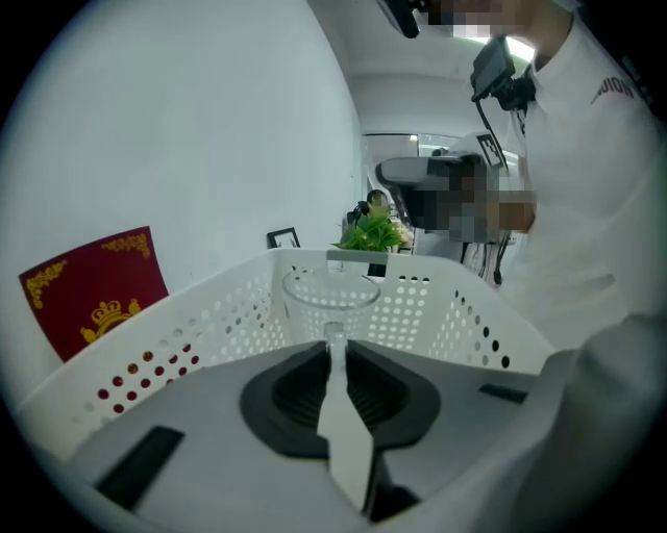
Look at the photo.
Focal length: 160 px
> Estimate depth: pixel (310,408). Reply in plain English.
Pixel (310,408) appears at a camera distance of 3 inches.
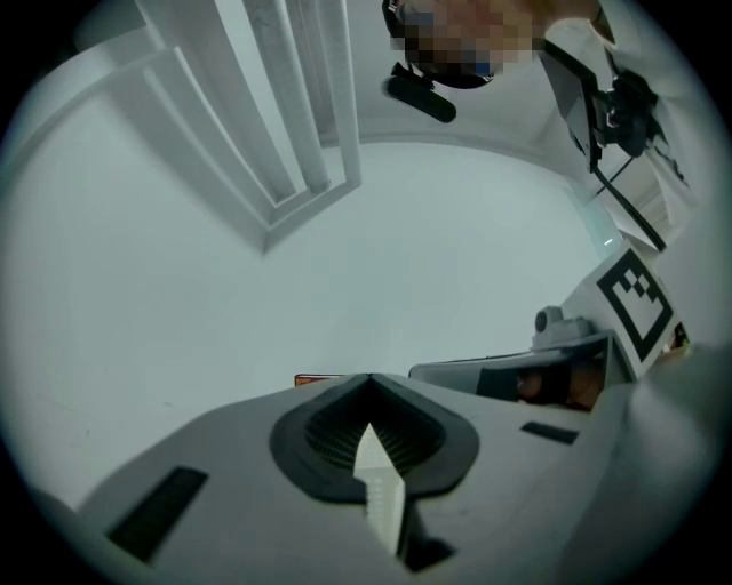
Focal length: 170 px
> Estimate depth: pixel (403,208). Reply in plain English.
Pixel (403,208) appears at a camera distance of 30 inches.
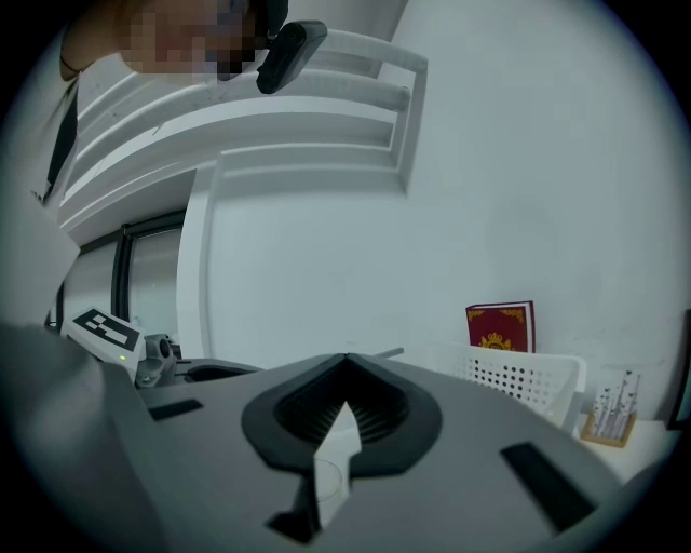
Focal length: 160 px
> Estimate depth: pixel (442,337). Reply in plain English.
Pixel (442,337) appears at a camera distance of 22 inches.
